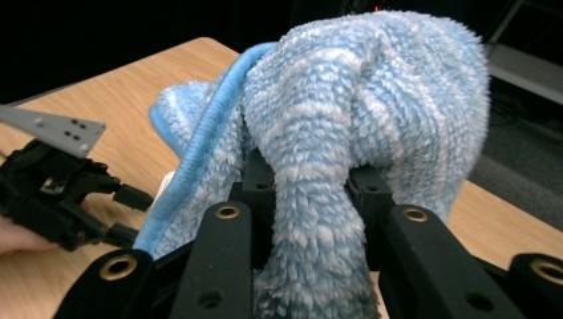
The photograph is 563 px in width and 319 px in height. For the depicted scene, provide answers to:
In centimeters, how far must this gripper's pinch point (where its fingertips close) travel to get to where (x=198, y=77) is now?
50.1

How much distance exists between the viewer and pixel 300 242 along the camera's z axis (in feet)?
0.23

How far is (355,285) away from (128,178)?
39.0 centimetres

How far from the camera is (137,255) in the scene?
0.200 feet

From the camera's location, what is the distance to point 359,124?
0.08 m

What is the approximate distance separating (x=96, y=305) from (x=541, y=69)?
1968 millimetres

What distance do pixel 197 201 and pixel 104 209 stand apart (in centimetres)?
31.7

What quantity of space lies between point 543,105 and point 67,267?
90.85 inches

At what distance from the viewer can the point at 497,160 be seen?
143.2 cm

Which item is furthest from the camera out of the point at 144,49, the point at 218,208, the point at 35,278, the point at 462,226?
the point at 144,49

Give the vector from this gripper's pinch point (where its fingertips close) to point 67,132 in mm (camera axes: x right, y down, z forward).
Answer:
(-184, -29, 123)

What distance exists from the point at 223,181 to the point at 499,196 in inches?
60.93

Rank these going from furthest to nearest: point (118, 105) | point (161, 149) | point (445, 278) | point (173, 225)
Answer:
point (118, 105)
point (161, 149)
point (173, 225)
point (445, 278)

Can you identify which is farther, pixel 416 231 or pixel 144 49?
pixel 144 49

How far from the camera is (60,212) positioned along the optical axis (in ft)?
0.81

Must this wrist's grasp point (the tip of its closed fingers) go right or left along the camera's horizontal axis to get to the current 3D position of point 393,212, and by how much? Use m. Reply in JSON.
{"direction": "right", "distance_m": 0.020}

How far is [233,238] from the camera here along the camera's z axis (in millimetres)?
62

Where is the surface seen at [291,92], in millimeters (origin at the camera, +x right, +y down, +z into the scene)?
(3, -19, 81)

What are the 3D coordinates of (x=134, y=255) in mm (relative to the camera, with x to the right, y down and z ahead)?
(-31, 20, 61)

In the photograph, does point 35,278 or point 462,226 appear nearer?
point 35,278

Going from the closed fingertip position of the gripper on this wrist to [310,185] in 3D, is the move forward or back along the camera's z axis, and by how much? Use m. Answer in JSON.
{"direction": "back", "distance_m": 0.040}

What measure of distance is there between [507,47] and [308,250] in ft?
6.20

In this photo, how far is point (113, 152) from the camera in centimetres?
41.6

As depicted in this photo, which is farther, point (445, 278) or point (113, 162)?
point (113, 162)

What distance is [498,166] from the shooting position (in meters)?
1.40

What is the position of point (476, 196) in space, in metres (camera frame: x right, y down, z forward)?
(0.284, 0.053, 0.417)

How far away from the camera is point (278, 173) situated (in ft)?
0.26
